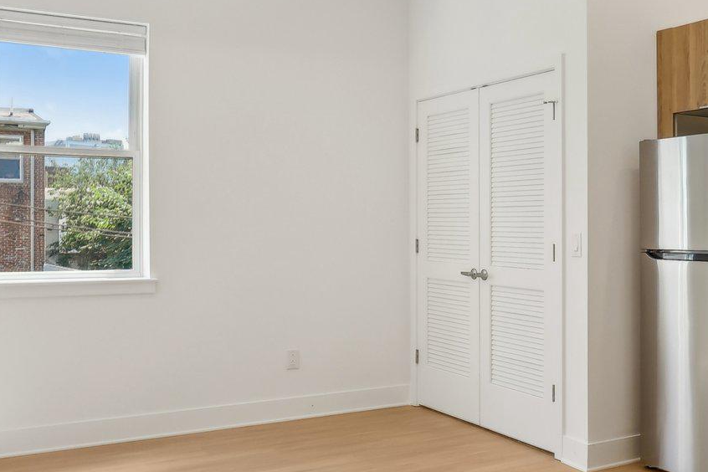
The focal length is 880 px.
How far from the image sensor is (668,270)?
13.0ft

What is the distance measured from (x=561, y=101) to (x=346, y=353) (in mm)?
2330

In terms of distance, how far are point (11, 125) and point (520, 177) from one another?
107 inches

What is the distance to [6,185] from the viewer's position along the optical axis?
5.19 m

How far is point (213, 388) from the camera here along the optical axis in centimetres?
554

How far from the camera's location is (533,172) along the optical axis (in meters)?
4.69

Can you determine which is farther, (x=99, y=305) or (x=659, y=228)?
(x=99, y=305)

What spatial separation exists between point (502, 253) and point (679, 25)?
1.59 metres

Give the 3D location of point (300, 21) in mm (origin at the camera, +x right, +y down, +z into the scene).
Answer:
(-303, -1350, 5738)

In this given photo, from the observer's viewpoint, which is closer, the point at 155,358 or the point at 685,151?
the point at 685,151

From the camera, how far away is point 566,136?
4.37 meters

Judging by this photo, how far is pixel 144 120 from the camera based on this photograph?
5.41 metres

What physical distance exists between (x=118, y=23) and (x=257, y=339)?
1.98 m

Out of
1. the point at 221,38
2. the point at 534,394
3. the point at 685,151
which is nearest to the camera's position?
the point at 685,151

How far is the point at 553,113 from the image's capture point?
4.45 m

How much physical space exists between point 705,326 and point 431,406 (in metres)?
2.38

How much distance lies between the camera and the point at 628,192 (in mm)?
4327

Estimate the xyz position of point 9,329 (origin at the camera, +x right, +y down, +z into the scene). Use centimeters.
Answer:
(-174, 49, 511)

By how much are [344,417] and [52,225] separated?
2012 millimetres

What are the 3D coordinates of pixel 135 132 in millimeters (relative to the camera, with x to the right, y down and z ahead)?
(-1201, -592, 5438)

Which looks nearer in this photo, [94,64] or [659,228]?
[659,228]

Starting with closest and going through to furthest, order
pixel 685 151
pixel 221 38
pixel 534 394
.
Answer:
pixel 685 151 → pixel 534 394 → pixel 221 38

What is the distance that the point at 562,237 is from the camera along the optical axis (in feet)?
14.5
